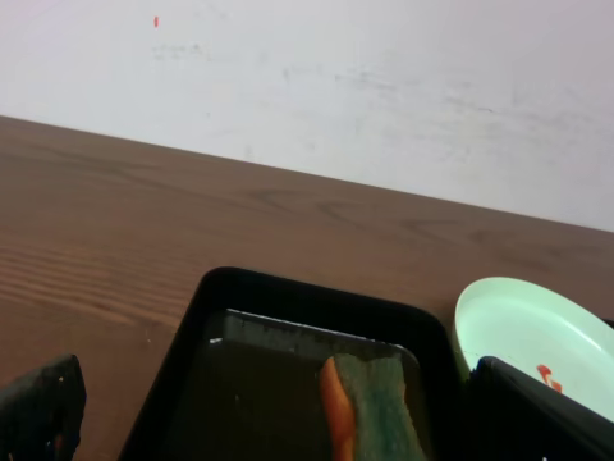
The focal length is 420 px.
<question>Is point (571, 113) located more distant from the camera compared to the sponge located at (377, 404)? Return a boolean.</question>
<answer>True</answer>
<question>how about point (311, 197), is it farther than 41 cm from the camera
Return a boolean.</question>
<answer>True</answer>
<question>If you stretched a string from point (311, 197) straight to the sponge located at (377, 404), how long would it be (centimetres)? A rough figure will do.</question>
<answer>33 cm.</answer>
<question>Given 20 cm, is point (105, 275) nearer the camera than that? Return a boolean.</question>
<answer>False</answer>
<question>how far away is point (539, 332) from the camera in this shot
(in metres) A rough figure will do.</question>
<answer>0.36 m.</answer>
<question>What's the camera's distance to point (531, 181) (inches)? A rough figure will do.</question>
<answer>24 in.</answer>
